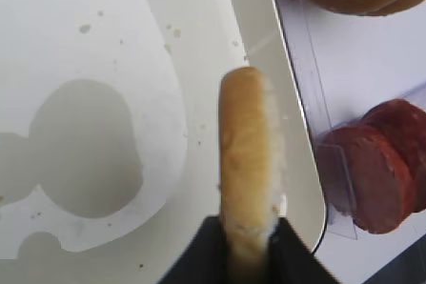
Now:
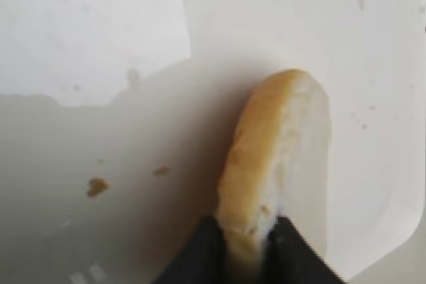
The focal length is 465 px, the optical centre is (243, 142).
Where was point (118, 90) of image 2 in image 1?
out of view
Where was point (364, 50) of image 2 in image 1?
[181, 83]
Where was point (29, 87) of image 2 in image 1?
out of view
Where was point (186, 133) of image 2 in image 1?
[16, 169]
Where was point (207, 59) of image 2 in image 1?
[23, 111]
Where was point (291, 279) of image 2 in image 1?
on the gripper
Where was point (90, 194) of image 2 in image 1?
out of view
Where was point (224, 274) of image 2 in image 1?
on the gripper
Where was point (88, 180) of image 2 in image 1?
out of view
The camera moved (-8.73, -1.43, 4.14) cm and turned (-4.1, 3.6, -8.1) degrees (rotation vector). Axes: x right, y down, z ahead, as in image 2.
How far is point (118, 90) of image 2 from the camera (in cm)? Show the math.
Same point in image 1: out of view, so can't triangulate
Estimated depth ~ 13.0 cm
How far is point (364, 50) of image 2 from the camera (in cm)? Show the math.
Same point in image 1: (181, 83)
Lens distortion: small
Corrected for the turn = (181, 83) rotated by (4.1, -3.6, 8.1) degrees = (162, 38)
Shift in x = 162 - 364 = -202 px
Pixels from centre = 162 - 243 = -81 px
Depth = (focal length * move right - pixels from centre * move ahead) / shift = (465 * (-8.73) - (-81) * 4.14) / (-202) = (-4059.45 - (-335.34)) / (-202) = -3724.11 / (-202) = 18.4 cm
